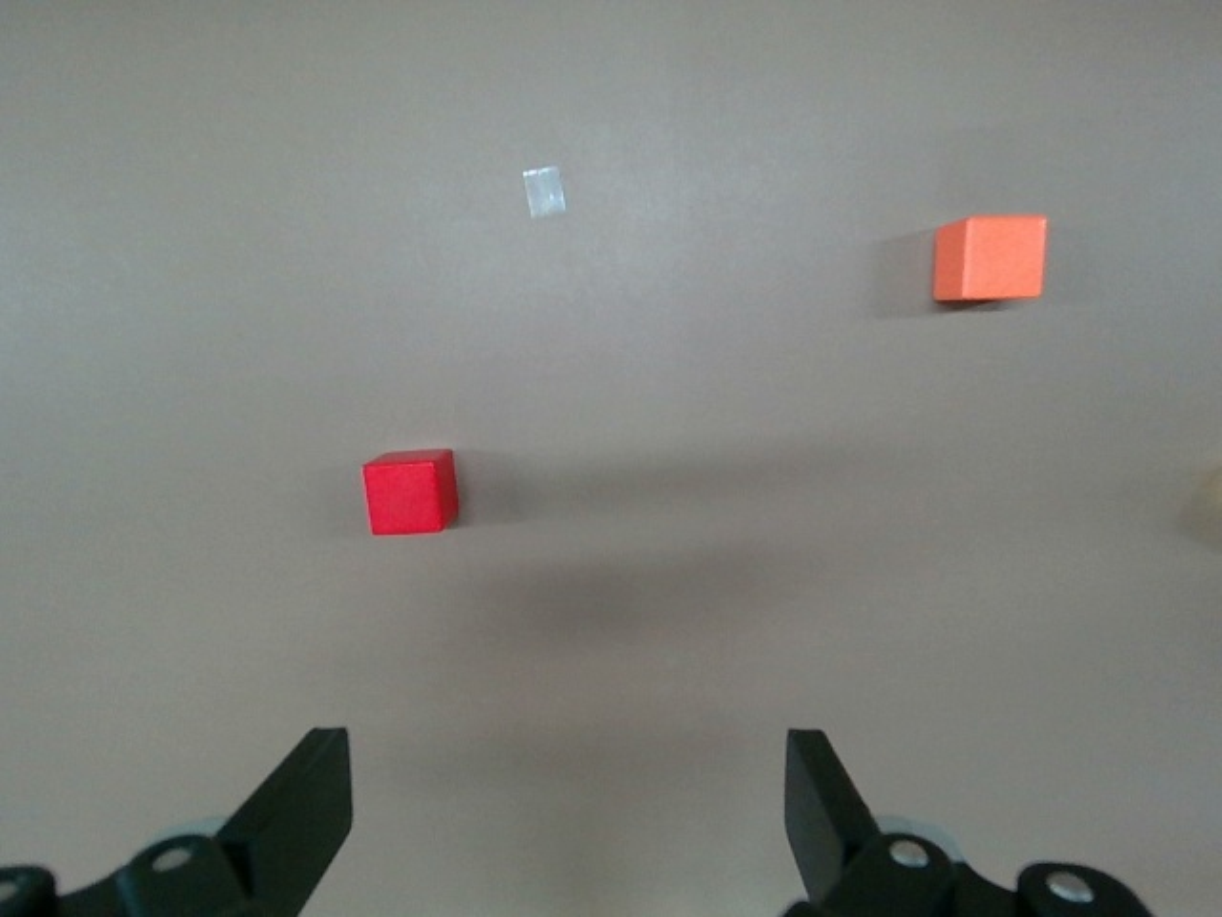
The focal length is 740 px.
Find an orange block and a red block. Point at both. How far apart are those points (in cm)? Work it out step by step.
Orange block: at (986, 256), depth ≈ 45.2 cm
Red block: at (409, 486), depth ≈ 47.9 cm
Offset across the image ≈ 38.8 cm
Depth offset = 47.9 - 45.2 = 2.7 cm
Straight-line distance = √(offset across the image² + depth offset²) = √(38.8² + 2.7²) = 38.9 cm
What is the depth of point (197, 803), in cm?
58.1
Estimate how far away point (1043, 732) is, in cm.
56.4
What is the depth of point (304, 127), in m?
0.483
